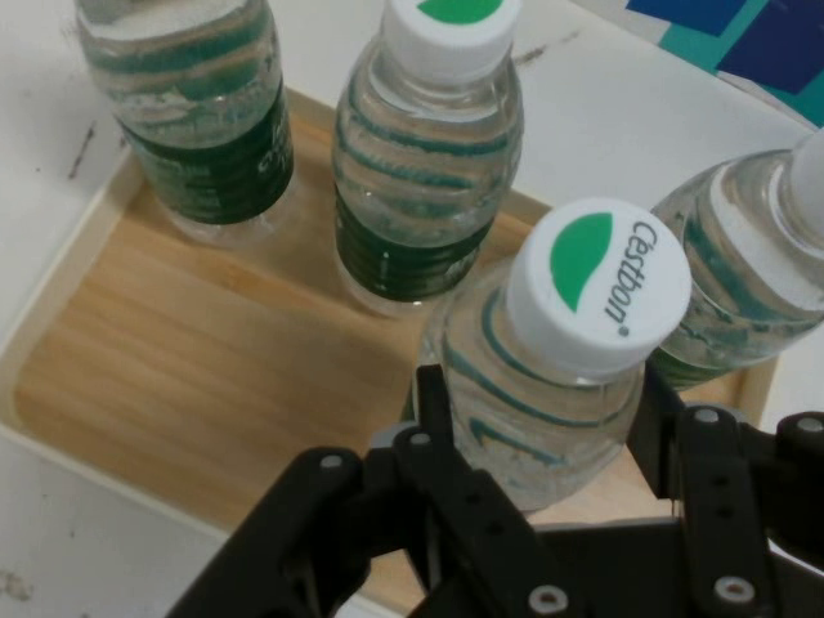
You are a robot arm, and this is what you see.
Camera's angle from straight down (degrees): 18
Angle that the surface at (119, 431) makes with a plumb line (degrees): 89
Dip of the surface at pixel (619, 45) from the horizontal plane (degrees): 0
